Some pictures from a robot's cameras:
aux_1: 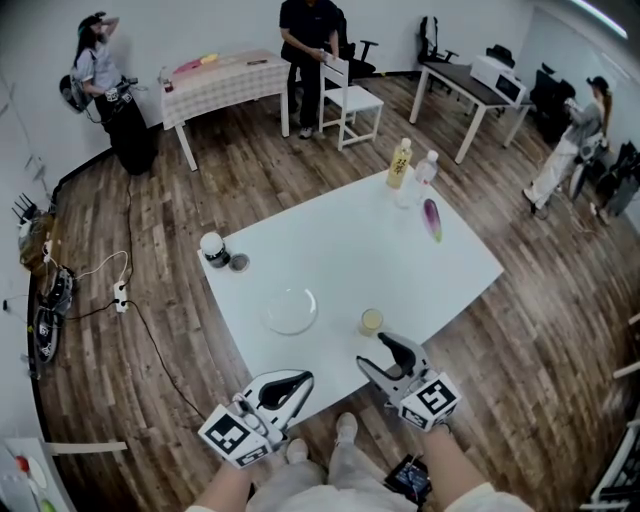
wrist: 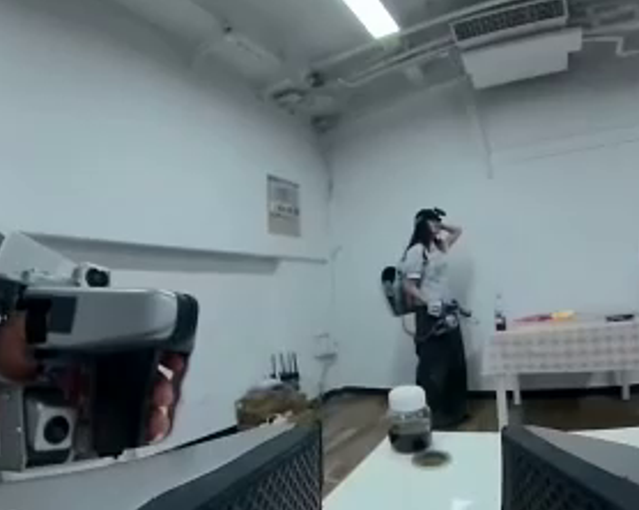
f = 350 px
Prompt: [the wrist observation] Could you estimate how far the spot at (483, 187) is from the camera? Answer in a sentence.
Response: It's roughly 2.74 m from the lens.

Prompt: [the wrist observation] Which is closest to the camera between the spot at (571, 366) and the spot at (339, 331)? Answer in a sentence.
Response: The spot at (571, 366) is closer.

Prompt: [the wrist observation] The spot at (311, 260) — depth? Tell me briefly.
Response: Approximately 3.44 m.

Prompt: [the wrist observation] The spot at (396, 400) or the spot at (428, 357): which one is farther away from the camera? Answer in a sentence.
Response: The spot at (428, 357) is farther.

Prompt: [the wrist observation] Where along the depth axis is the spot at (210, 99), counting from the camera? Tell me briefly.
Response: Around 2.62 m.

